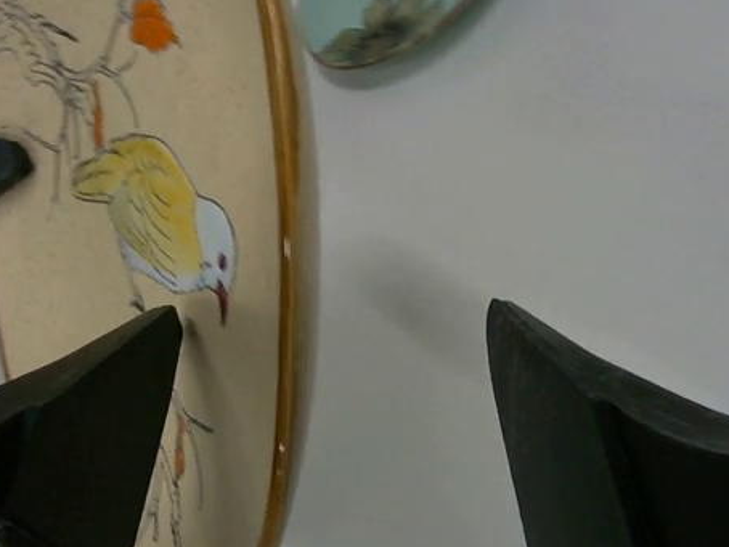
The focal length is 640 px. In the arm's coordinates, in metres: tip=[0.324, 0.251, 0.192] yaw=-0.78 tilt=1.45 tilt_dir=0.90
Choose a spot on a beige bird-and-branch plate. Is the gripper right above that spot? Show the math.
Beige bird-and-branch plate: at (143, 61)
Spot straight below the gripper: (332, 317)
Gap right in the image ≈ -0.021 m
Gap up in the image ≈ 0.060 m
Image right, in the arm's axes = (cos(yaw), sin(yaw)) = (cos(-0.78), sin(-0.78)) = (0.711, -0.703)
Image up, in the arm's axes = (-sin(yaw), cos(yaw)) = (0.703, 0.711)
Move = gap right × image right + gap up × image up = -0.021 × (0.711, -0.703) + 0.060 × (0.703, 0.711) = (0.027, 0.057) m
New position = tip + move = (0.324, 0.251) + (0.027, 0.057) = (0.351, 0.308) m
Distance to move = √(0.027² + 0.057²) = 0.063 m
Lined up (within 0.02 m)? 0.063 ≥ 0.02, so no
